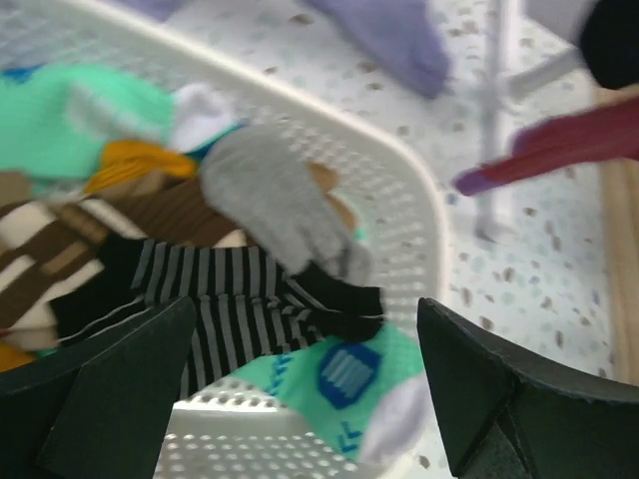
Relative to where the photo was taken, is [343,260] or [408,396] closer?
[408,396]

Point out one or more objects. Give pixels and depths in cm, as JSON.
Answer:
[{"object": "brown stripy sock", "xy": [170, 212], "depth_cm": 24.4}, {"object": "teal sock", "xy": [344, 374], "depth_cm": 27.0}, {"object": "grey sock", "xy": [270, 200], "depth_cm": 26.6}, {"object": "black-and-white stripy sock", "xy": [230, 299], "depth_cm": 26.1}]

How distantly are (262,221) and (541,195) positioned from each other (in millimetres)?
395

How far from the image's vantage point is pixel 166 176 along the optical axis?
0.811ft

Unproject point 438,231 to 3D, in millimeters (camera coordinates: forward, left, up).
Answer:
(288, -84, 9)

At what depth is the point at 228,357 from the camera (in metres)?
0.26

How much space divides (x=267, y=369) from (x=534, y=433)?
0.773ft

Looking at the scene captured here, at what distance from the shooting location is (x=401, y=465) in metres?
0.24

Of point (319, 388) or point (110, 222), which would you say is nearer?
point (110, 222)

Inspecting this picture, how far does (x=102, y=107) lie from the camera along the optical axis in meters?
0.22

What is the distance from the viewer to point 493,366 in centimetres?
8.4

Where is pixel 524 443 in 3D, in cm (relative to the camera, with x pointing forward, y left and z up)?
(7.1, -3.6, -3.7)

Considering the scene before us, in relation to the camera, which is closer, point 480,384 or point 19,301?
point 480,384

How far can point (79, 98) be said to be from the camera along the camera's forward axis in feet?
0.72

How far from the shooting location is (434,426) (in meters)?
0.36

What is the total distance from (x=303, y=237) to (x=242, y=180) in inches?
2.27

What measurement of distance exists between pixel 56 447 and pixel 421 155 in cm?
39.0

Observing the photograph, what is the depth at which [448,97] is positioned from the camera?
1.444 feet
